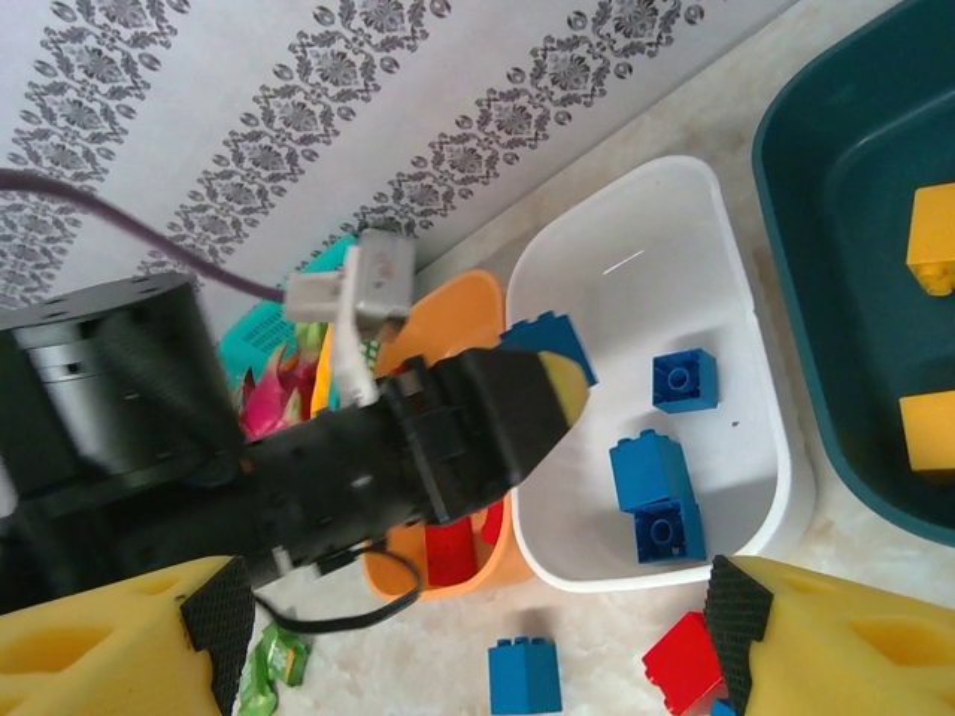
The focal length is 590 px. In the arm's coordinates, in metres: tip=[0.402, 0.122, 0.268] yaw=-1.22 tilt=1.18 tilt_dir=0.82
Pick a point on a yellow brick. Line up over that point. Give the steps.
Yellow brick: at (927, 413)
Going straight down, the gripper lands at: (931, 653)
Offset right in the picture: about 0.036 m
Offset up in the picture: about 0.086 m
Picture right, in the arm's axes = (cos(yaw), sin(yaw)) = (cos(-1.22), sin(-1.22)) = (0.344, -0.939)
Picture up, in the arm's axes = (-sin(yaw), cos(yaw)) = (0.939, 0.344)
Move = offset right * picture right + offset up * picture up = 0.036 * (0.344, -0.939) + 0.086 * (0.939, 0.344) = (0.093, -0.004) m
Goal = tip + move = (0.402, 0.122) + (0.093, -0.004) = (0.495, 0.118) m
Distance to move = sqrt(0.093^2 + (-0.004)^2) = 0.093 m
Lined up before moving (within 0.02 m)? 0.093 >= 0.02, so no
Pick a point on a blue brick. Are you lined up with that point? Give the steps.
Blue brick: at (684, 376)
Going straight down, the gripper lands at: (931, 653)
Offset right in the picture: about -0.071 m
Offset up in the picture: about 0.152 m
Picture right, in the arm's axes = (cos(yaw), sin(yaw)) = (cos(-1.22), sin(-1.22)) = (0.344, -0.939)
Picture up, in the arm's axes = (-sin(yaw), cos(yaw)) = (0.939, 0.344)
Move = offset right * picture right + offset up * picture up = -0.071 * (0.344, -0.939) + 0.152 * (0.939, 0.344) = (0.118, 0.119) m
Goal = tip + move = (0.402, 0.122) + (0.118, 0.119) = (0.520, 0.241) m
Distance to move = sqrt(0.118^2 + 0.119^2) = 0.168 m
Lined up (within 0.02 m)? 0.168 >= 0.02, so no
